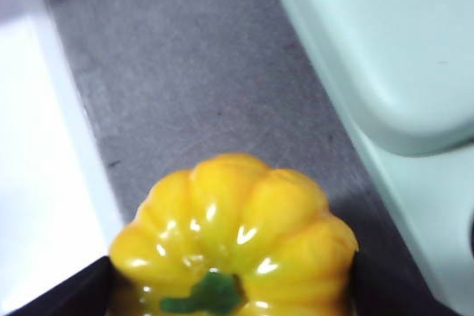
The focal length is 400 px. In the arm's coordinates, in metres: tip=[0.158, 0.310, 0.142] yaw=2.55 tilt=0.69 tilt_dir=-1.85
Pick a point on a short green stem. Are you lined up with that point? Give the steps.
Short green stem: pixel (216, 295)
Spot straight below the gripper: (233, 267)
Error right in the image: about 0.000 m
Error up in the image: about -0.007 m
Image right, in the arm's axes = (cos(yaw), sin(yaw)) = (cos(2.55), sin(2.55)) = (-0.830, 0.558)
Image up, in the arm's axes = (-sin(yaw), cos(yaw)) = (-0.558, -0.830)
Move = error right * image right + error up * image up = 0.000 * (-0.830, 0.558) + (-0.007) * (-0.558, -0.830) = (0.004, 0.006) m
New position = tip + move = (0.158, 0.310) + (0.004, 0.006) = (0.162, 0.316) m
Distance to move = sqrt(0.004^2 + 0.006^2) = 0.007 m
Lined up (within 0.02 m)? 0.007 < 0.02, so yes
